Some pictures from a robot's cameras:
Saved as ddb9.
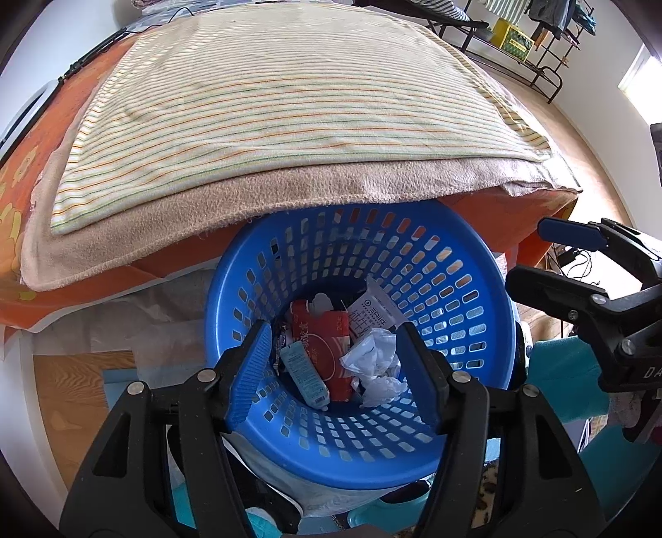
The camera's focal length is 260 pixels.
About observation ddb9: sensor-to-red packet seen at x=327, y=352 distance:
13 inches
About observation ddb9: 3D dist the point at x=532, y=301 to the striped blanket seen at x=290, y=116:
7 inches
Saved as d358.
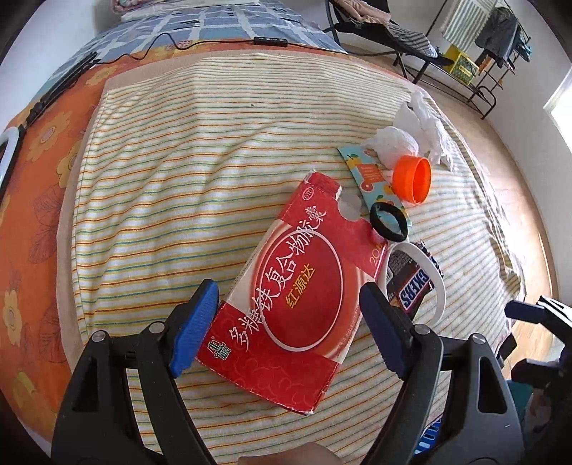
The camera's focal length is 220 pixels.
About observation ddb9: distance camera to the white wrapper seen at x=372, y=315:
14 inches
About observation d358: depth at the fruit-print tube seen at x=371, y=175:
7 inches
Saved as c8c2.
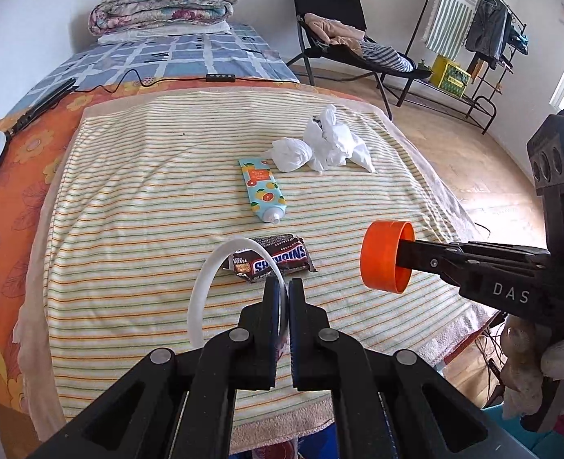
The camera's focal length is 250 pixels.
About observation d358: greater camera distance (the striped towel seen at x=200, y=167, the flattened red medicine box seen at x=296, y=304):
The striped towel
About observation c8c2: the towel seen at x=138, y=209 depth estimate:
9 inches
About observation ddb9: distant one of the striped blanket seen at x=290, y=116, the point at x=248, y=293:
The point at x=248, y=293
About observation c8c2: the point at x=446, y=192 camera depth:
16 inches
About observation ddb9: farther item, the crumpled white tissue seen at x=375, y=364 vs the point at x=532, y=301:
The crumpled white tissue seen at x=375, y=364
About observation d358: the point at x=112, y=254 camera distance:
5 inches
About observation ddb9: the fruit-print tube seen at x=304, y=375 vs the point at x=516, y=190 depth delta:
6 inches
